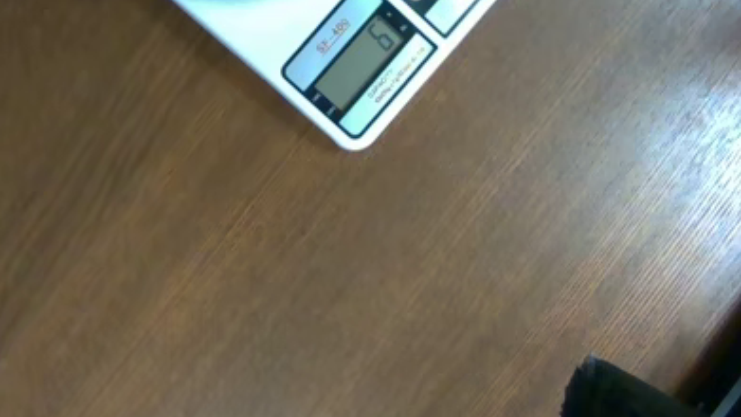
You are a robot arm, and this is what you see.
Going 4.1 inches along the direction the fingers point: short of the scale @ x=347, y=14 still? (Y/N) Y.
Should the jaws be shifted right to match up with the scale @ x=347, y=14? (Y/N) Y.
